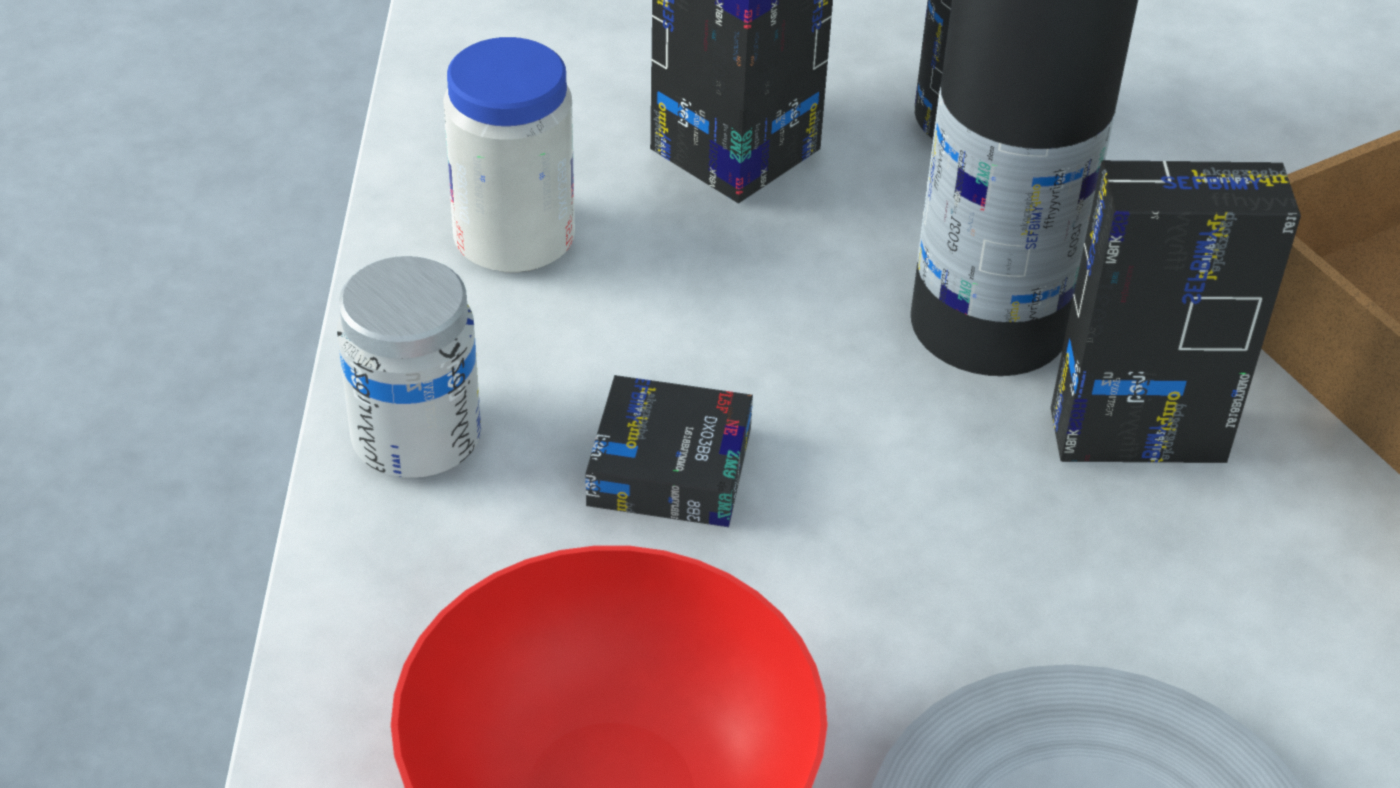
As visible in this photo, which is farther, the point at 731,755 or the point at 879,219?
the point at 879,219

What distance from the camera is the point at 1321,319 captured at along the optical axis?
1096 millimetres

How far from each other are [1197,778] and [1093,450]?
20.2 cm

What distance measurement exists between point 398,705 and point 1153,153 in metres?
0.62

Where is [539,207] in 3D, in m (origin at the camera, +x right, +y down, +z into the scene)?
(-0.088, -0.102, 1.142)

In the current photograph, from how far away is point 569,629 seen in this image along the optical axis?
961mm

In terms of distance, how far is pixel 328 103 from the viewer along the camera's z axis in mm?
2775

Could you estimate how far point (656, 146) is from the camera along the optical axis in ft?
4.11

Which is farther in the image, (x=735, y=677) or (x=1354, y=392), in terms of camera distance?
(x=1354, y=392)

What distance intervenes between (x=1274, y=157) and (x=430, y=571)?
1.931 feet

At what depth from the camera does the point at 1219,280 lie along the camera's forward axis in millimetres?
995

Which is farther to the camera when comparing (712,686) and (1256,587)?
(1256,587)

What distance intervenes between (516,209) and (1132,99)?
416 millimetres

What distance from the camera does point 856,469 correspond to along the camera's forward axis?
1.08 metres

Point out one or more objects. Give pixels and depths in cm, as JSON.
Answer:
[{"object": "box", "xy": [1171, 309], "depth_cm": 100.8}]

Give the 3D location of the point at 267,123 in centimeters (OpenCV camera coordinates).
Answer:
(-56.7, -35.5, 274.1)

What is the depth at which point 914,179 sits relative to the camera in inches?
49.04

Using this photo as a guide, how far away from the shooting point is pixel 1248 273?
0.99 m
